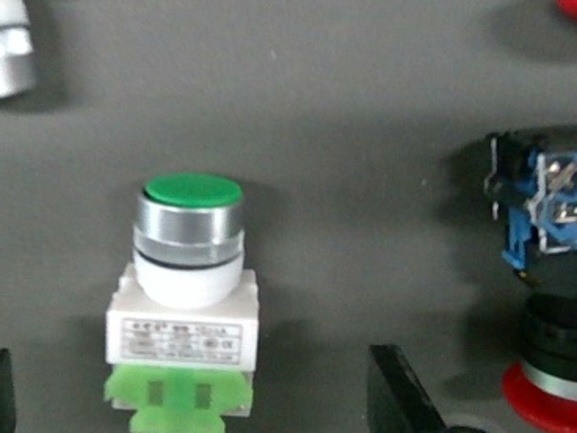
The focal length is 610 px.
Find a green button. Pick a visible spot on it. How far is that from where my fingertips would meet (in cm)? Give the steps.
Where the fingertips would meet: pixel (192, 387), depth ≈ 16.4 cm
Green button: pixel (185, 190), depth ≈ 15.1 cm
Ahead = object depth - fingertip depth = 15.1 - 16.4 = -1.3 cm
Right of the fingertips ≈ -0.1 cm
Down from the fingertips ≈ -5.4 cm
Straight-line distance = √(ahead² + right² + down²) = √((-1.3)² + (-0.1)² + (-5.4)²) = 5.6 cm
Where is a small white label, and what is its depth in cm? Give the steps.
Location: (148, 339)
Edge pixels: (123, 338), (240, 345)
Apparent size = √((240 - 123)² + (345 - 338)²) = 117 px
Actual size ≈ 2.9 cm
Depth = focal length · actual size / apparent size = 610 · 2.9 / 117 = 15.1 cm
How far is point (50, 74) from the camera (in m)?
0.16
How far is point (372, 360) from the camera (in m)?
0.14
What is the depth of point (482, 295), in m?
0.17
